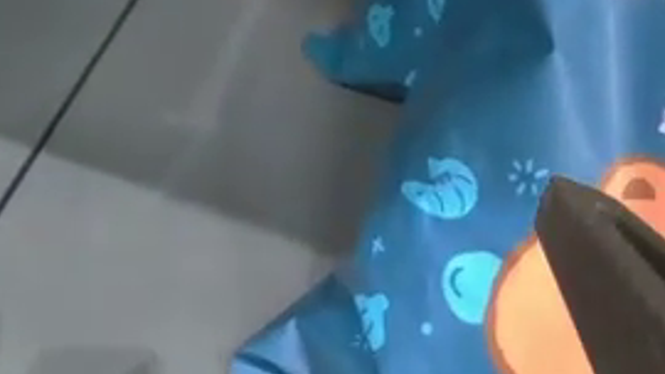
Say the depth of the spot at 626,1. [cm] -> 21.3 centimeters
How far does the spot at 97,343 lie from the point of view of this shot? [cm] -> 27.8 centimeters
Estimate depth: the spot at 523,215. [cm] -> 22.4 centimeters
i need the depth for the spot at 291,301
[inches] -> 12.1 inches
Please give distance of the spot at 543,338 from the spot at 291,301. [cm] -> 10.5 centimeters
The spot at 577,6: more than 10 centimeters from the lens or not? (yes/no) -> yes
